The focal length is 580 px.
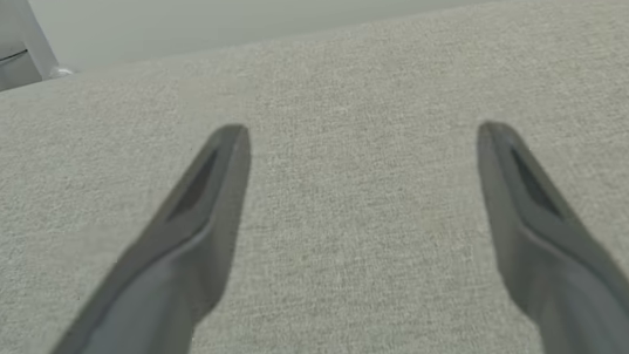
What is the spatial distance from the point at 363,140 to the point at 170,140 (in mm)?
110

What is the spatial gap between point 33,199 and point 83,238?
2.11 inches

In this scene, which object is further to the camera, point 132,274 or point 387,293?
point 387,293

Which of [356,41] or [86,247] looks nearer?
[86,247]

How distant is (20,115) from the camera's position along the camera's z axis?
15.44 inches

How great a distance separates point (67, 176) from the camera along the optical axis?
317 millimetres

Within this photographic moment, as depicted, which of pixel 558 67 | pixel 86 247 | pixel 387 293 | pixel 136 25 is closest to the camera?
pixel 387 293

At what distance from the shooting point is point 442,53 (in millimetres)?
342

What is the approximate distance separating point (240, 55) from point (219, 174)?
324 millimetres

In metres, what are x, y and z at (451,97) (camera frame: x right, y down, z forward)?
(0.074, -0.043, 0.301)

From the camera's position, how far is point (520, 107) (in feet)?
0.928

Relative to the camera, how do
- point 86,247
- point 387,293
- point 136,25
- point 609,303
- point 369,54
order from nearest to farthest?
point 609,303, point 387,293, point 86,247, point 369,54, point 136,25

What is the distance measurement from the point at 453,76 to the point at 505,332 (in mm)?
161

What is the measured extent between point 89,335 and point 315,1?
60.9 cm

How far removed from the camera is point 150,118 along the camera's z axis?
0.346 m

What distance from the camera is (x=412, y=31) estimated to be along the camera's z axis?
0.382m

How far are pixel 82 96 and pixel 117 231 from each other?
0.161m

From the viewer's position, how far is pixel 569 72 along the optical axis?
29.8 centimetres

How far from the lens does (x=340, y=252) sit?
0.778 ft

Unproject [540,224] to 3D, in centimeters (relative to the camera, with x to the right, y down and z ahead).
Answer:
(3.2, 0.7, 8.0)

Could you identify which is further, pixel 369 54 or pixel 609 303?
pixel 369 54

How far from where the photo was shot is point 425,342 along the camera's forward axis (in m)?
0.202

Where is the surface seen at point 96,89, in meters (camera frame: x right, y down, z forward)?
(-0.151, -0.062, 0.401)
